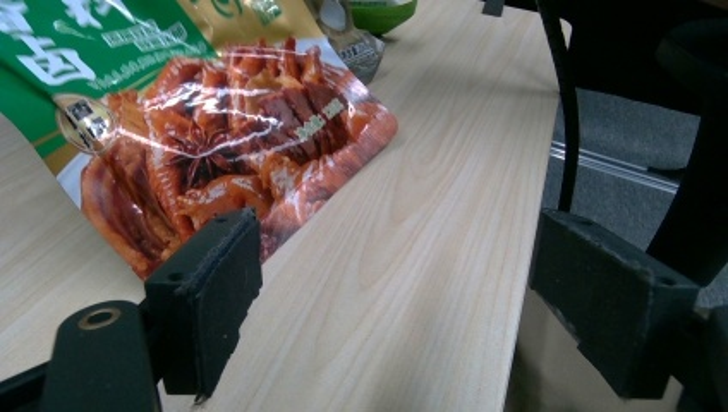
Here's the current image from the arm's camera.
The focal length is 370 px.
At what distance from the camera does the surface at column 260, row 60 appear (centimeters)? 20.8 centimeters
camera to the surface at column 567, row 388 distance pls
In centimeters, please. 21.8 centimeters
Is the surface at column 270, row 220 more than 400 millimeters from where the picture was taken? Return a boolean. False
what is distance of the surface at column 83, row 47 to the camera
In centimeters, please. 16.1 centimeters
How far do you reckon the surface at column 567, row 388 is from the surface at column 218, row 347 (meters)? 0.222 meters
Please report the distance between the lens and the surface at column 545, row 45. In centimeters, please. 34.7 centimeters
